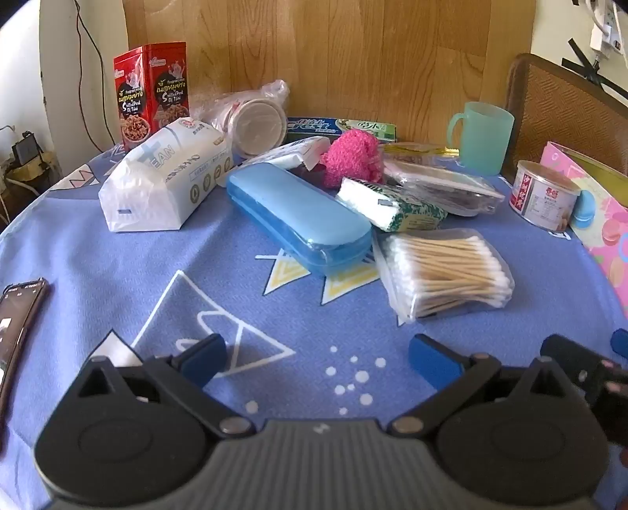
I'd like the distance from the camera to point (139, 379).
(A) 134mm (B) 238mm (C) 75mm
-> C
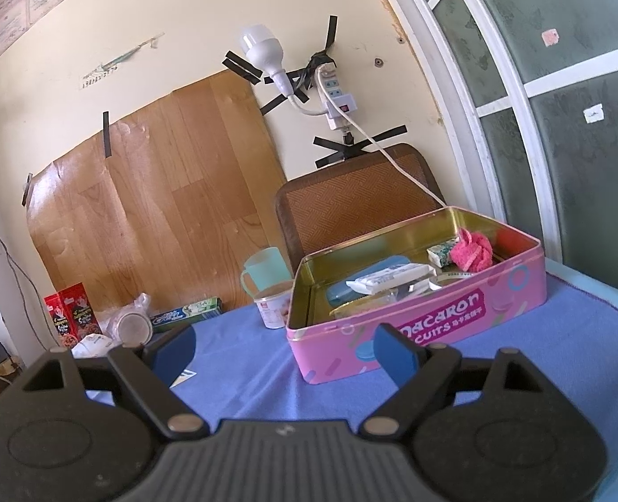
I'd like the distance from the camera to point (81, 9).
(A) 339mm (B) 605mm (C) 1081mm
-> B
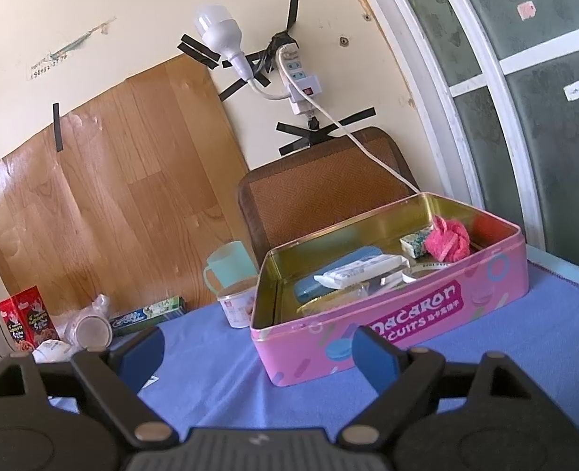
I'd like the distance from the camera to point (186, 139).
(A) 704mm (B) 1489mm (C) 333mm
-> A
